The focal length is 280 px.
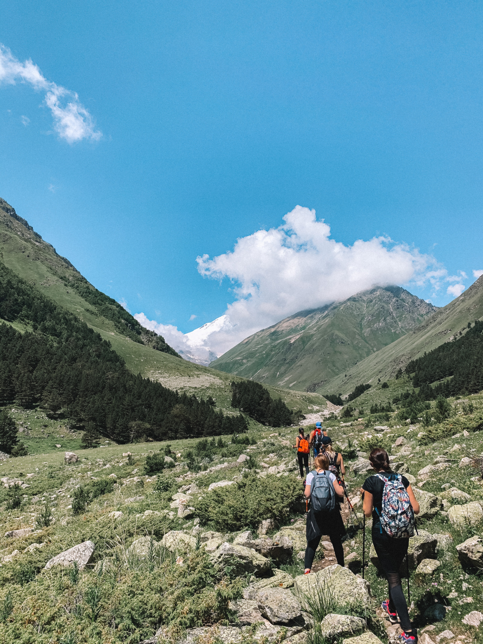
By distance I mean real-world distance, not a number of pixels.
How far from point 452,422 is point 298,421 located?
54566 millimetres

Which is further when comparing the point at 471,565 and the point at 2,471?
the point at 2,471

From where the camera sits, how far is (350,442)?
1736cm

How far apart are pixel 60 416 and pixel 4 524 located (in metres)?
38.9

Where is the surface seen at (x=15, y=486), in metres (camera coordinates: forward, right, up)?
(16.12, -12.95, -9.41)

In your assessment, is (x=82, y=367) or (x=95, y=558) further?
(x=82, y=367)

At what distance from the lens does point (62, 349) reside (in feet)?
232

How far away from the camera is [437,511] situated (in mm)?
6703

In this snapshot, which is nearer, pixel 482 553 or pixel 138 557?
pixel 482 553

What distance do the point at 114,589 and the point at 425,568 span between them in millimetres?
5535

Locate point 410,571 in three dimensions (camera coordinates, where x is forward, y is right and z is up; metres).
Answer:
(5.37, 3.23, -4.76)

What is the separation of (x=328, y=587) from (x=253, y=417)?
62.2m

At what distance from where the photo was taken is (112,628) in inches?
166

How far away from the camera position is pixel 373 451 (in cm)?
508

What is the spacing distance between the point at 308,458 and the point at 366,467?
2.45m

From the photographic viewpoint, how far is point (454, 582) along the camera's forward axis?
4.74 metres

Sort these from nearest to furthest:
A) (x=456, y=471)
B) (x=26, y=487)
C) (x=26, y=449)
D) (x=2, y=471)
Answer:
(x=456, y=471), (x=26, y=487), (x=2, y=471), (x=26, y=449)

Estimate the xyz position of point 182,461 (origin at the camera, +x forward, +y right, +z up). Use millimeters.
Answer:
(22438, -4680, -11096)

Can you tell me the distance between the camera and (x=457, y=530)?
19.0 ft

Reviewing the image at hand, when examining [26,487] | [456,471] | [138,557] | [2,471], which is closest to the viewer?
[138,557]

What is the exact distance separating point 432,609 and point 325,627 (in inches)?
79.9

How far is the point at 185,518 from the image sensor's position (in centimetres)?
968

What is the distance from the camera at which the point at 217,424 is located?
157 ft
